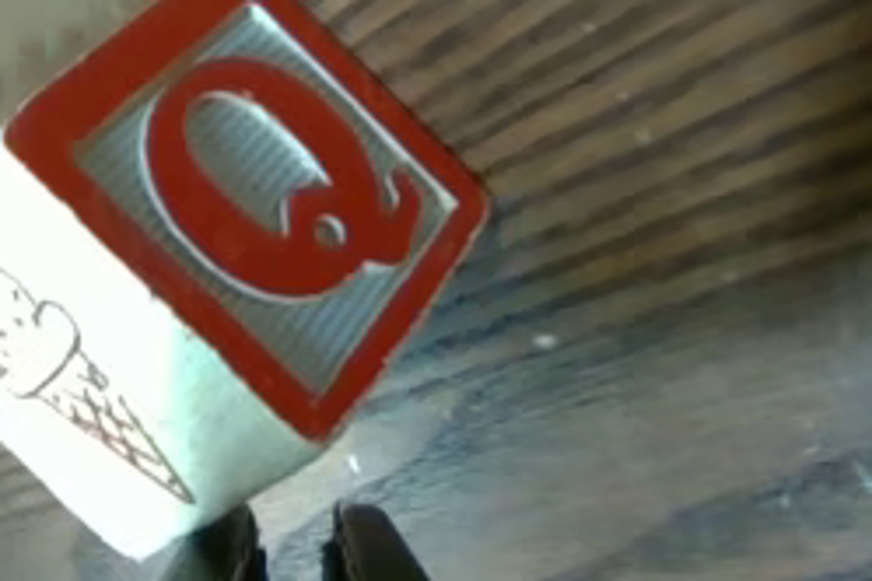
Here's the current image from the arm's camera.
### Is the pale block @ 208,225 farther from the left or right edge of the photo?
right

### Which side should I shove the pale block @ 208,225 from, left or right, so it slides out of the frame across the more distant side edge?
left

